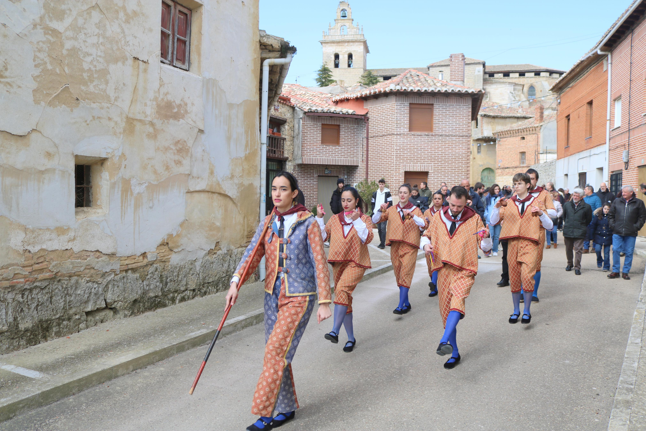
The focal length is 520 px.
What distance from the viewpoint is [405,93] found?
77.8 ft

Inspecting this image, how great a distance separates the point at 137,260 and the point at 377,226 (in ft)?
42.7

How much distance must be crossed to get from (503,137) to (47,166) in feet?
151

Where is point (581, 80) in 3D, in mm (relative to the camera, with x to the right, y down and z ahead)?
(11631, -6077, 23344)

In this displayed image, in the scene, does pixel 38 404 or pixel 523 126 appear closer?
pixel 38 404

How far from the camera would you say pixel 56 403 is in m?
4.21

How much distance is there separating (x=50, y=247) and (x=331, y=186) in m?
20.7

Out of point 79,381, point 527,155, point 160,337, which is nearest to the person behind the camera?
point 79,381

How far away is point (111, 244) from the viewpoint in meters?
6.39

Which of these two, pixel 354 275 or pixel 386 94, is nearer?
pixel 354 275

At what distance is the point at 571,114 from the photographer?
25.0 meters

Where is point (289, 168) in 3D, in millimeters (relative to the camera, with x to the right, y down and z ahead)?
(-1584, -2212, 24281)

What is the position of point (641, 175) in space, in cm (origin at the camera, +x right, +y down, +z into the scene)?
(1021, -128, 1662)

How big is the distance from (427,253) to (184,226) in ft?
12.6

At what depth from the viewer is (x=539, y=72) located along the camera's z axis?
76.5m

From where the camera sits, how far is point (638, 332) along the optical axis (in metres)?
5.70

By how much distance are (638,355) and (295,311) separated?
343 centimetres

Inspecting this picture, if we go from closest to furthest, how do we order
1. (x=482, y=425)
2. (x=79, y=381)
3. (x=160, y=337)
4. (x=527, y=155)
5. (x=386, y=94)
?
(x=482, y=425) → (x=79, y=381) → (x=160, y=337) → (x=386, y=94) → (x=527, y=155)

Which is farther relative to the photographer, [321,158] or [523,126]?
[523,126]

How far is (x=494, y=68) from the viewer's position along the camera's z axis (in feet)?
259

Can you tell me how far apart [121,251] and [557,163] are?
86.4 feet

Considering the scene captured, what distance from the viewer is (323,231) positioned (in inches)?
214

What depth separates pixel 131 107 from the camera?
262 inches
